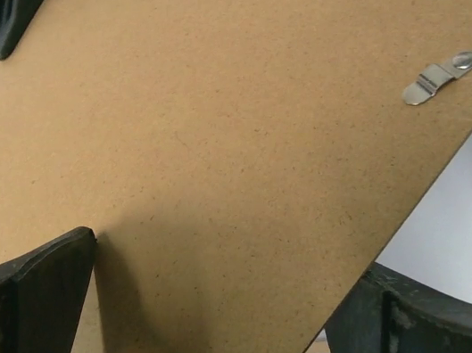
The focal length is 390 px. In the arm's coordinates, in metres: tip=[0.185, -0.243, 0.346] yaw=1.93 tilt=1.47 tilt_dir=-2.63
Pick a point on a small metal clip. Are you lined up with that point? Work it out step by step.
Small metal clip: at (451, 69)
Where the gripper would land, going straight down: (201, 237)
Gap right in the picture: about 0.091 m
Gap up in the picture: about 0.028 m
Picture right, in the arm's axes = (cos(yaw), sin(yaw)) = (cos(1.93), sin(1.93)) = (-0.352, 0.936)
Picture up, in the arm's axes = (-sin(yaw), cos(yaw)) = (-0.936, -0.352)
Move = gap right * picture right + gap up * picture up = 0.091 * (-0.352, 0.936) + 0.028 * (-0.936, -0.352) = (-0.058, 0.075) m
Goal = tip + move = (0.185, -0.243) + (-0.058, 0.075) = (0.127, -0.168) m
Distance to move = sqrt((-0.058)^2 + 0.075^2) = 0.095 m
Lined up (within 0.02 m)? 0.095 >= 0.02, so no
